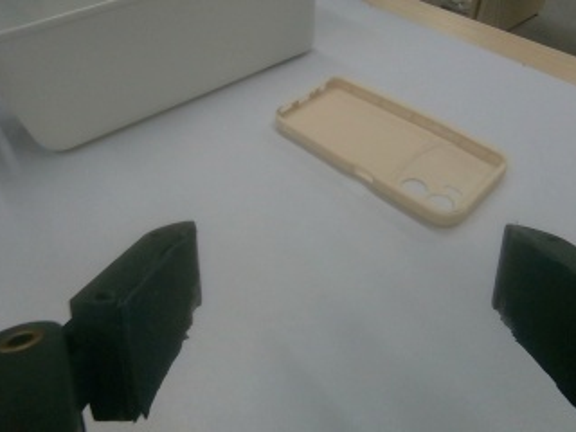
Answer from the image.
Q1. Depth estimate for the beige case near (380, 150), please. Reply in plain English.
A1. The beige case near (380, 150) lies at roughly 0.288 m from the camera.

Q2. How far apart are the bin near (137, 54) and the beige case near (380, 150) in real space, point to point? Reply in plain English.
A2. Straight-line distance, the bin near (137, 54) to the beige case near (380, 150): 0.193 m.

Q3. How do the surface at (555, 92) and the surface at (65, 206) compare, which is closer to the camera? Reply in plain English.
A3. Of the two, the surface at (555, 92) and the surface at (65, 206), the one nearest the camera is the surface at (65, 206).

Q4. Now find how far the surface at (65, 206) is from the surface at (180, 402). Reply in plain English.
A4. distance from the surface at (180, 402) to the surface at (65, 206) is roughly 0.165 m

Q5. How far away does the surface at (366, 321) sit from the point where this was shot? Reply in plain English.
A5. The estimated depth of the surface at (366, 321) from the camera is 0.203 m.

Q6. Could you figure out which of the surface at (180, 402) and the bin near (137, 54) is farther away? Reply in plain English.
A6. Between the surface at (180, 402) and the bin near (137, 54), the object deeper in the scene is the bin near (137, 54).

